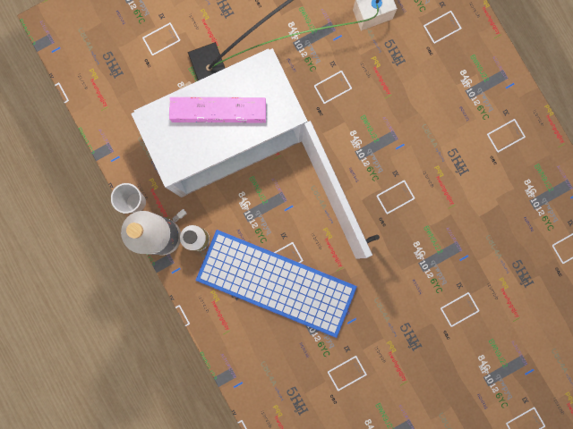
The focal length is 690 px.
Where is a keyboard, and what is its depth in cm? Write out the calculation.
Pixel: (276, 283)
Edges: (205, 254), (346, 311)
Size in the image = √((346 − 205)² + (311 − 254)²) = 152 px
Physical size ≈ 35.5 cm
Depth = focal length × physical size / size in the image = 690 × 35.5 / 152 = 161.2 cm
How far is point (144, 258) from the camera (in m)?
2.261
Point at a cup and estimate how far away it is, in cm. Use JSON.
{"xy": [127, 198], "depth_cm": 164.5}
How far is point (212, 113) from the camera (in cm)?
140.5
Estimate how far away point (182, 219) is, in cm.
164.8
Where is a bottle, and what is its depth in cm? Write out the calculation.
Pixel: (194, 238)
Edges: (194, 225), (194, 250)
Size in the image = 250 − 225 = 25 px
Physical size ≈ 5.6 cm
Depth = focal length × physical size / size in the image = 690 × 5.6 / 25 = 154.6 cm
